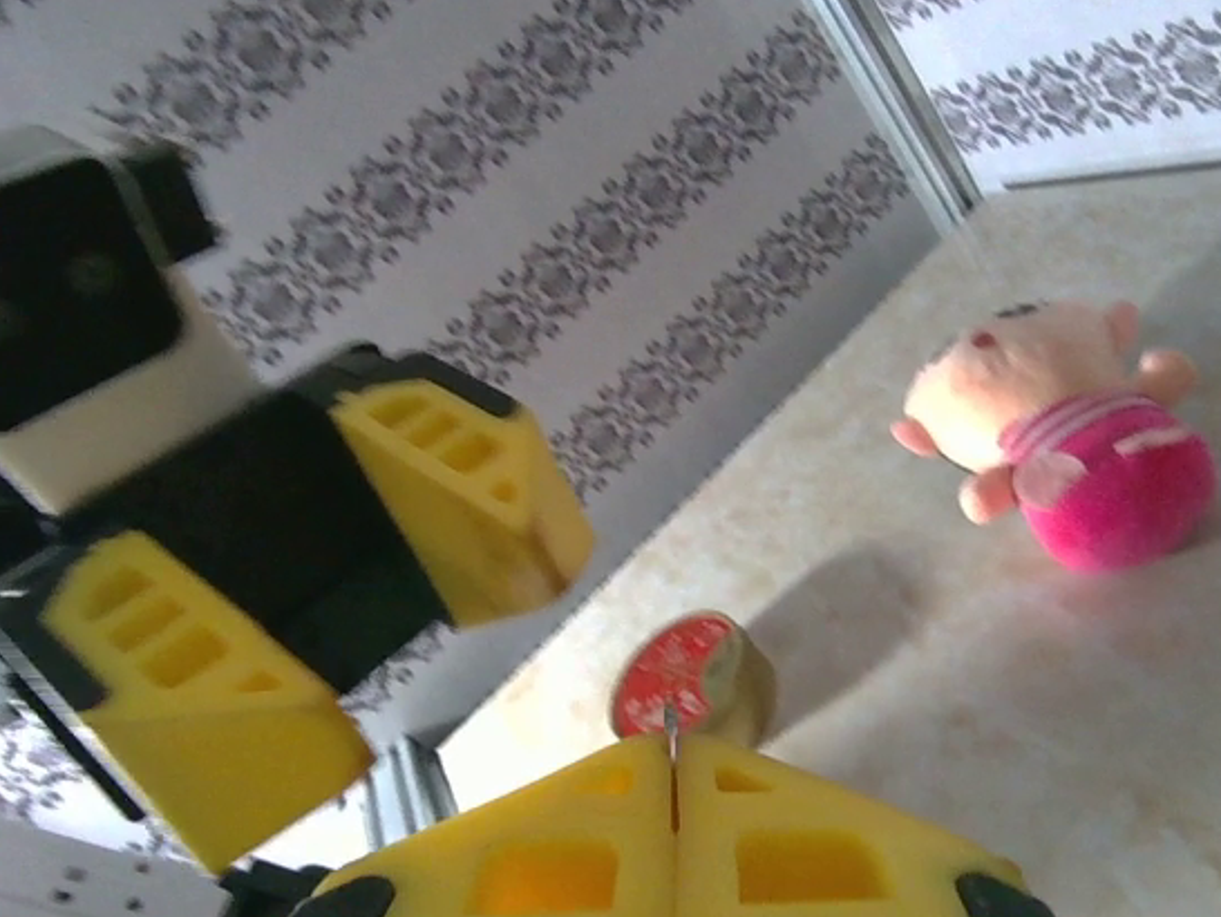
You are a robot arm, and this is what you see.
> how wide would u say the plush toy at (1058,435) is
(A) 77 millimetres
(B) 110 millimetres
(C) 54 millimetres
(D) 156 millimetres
(D)
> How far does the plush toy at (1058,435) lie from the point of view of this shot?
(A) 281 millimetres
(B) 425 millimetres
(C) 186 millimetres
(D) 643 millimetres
(B)
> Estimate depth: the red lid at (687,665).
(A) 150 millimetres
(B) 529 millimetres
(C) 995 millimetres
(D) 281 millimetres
(B)
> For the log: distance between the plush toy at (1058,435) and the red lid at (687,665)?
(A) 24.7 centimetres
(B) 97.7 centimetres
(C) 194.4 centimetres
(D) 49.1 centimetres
(A)
